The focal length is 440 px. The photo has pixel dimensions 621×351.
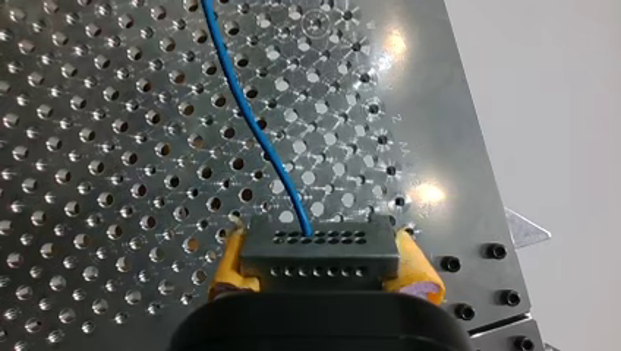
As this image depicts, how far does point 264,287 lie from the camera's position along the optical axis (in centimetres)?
11.5

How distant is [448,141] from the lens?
27.6 cm

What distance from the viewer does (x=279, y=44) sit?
0.888 feet

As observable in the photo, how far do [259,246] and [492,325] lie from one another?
21.4 centimetres

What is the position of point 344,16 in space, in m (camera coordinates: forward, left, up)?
(0.273, -0.020, 0.106)

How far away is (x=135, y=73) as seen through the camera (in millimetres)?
266

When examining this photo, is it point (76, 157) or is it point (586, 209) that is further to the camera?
point (586, 209)

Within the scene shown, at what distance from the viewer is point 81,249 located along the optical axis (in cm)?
26.2

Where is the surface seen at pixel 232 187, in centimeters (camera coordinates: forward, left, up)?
(26.7, 4.9, 0.0)

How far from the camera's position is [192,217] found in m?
0.266

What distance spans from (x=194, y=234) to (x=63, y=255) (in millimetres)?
77

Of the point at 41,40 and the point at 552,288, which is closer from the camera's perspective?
the point at 41,40

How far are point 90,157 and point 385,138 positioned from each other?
17.9 centimetres

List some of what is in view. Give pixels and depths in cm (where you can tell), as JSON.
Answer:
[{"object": "black connector", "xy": [320, 247], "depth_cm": 11.5}, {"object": "blue cable", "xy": [252, 125]}]

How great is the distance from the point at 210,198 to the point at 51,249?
97 millimetres

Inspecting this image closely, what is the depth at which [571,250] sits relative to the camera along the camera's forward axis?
11.60 inches

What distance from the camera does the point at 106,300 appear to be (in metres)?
0.262

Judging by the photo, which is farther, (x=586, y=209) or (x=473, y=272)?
(x=586, y=209)
